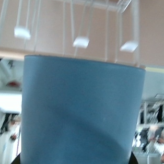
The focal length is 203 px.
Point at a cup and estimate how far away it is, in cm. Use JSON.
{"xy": [80, 131], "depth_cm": 9.6}
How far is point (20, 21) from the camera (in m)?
0.53
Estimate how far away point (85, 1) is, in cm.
42.5
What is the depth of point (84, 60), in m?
0.09
